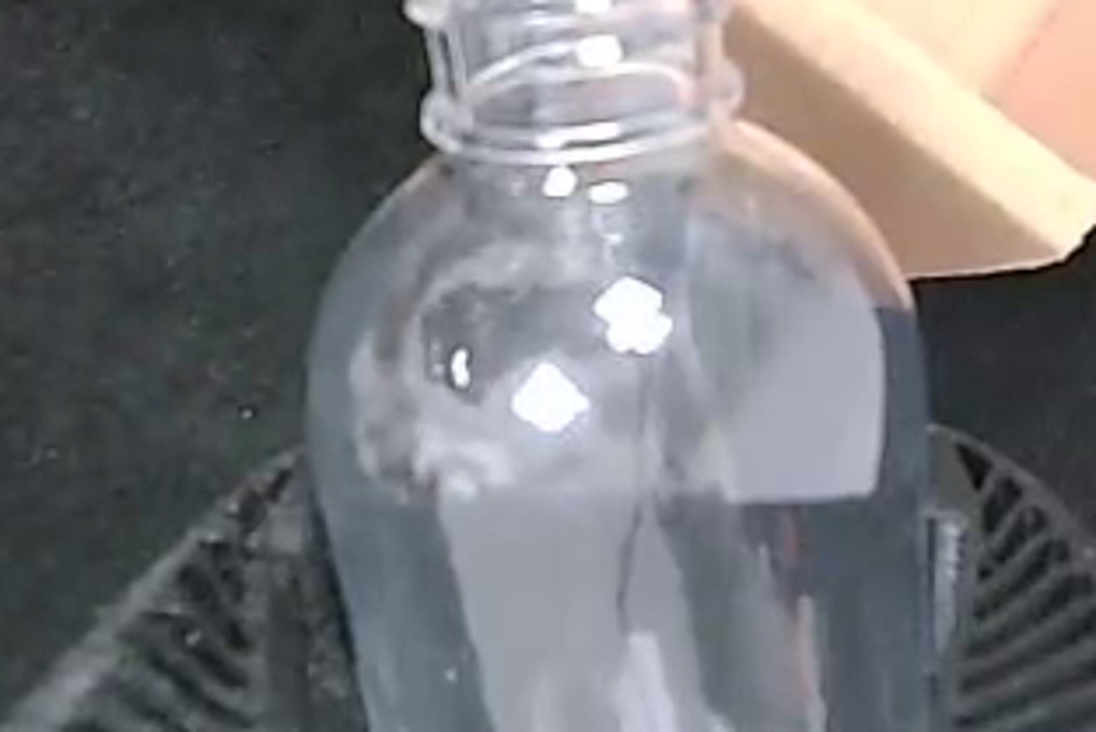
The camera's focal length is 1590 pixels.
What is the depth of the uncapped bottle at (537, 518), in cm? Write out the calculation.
Physical span ≈ 4.4 cm
Edge pixels: (323, 518), (933, 518)
Apparent span = 933 - 323 = 610 px
Distance from the camera = focal length * physical span / apparent span = 1590 * 4.4 / 610 = 11.5 cm
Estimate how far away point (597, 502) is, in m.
0.104
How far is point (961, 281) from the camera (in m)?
0.190
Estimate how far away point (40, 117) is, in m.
0.174
